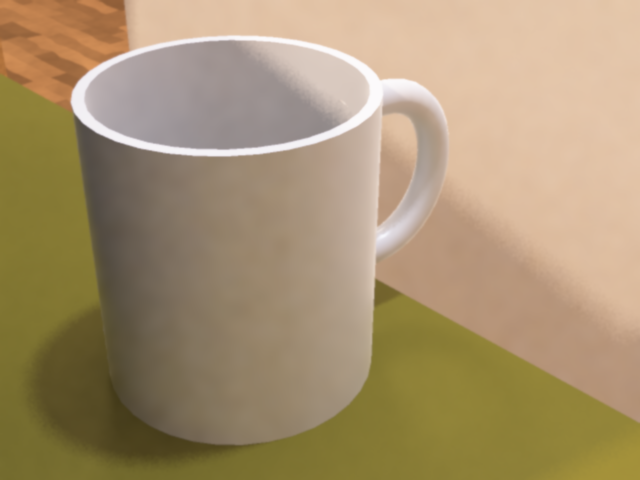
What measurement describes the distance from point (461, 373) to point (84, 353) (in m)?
0.111

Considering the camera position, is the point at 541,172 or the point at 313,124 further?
the point at 541,172

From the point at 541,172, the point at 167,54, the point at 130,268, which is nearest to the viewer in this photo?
the point at 130,268

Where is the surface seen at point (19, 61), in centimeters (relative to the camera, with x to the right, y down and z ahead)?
(-85.0, -50.5, 264.3)

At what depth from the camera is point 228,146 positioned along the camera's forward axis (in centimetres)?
28.2

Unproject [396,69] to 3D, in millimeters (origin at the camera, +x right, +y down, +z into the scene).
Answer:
(48, -106, 583)

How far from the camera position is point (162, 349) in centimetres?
23.4

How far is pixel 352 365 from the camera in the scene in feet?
0.833

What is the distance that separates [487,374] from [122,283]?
0.358 feet

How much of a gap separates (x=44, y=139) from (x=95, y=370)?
6.47 inches

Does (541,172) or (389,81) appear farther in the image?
(541,172)

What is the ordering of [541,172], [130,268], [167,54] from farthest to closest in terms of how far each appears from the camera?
[541,172] → [167,54] → [130,268]

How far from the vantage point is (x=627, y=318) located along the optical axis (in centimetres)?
52.4

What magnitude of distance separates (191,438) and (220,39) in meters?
0.111

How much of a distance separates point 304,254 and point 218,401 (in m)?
0.047

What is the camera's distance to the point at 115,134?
211 mm

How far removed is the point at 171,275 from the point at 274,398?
0.146ft

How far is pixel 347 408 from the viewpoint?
25.8 cm

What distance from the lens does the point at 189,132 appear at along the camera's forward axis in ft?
0.906

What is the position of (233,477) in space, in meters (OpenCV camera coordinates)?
(-0.022, 0.060, 0.236)

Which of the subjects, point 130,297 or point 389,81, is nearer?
point 130,297

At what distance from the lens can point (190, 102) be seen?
0.272 metres

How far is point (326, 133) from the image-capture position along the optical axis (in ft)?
0.695
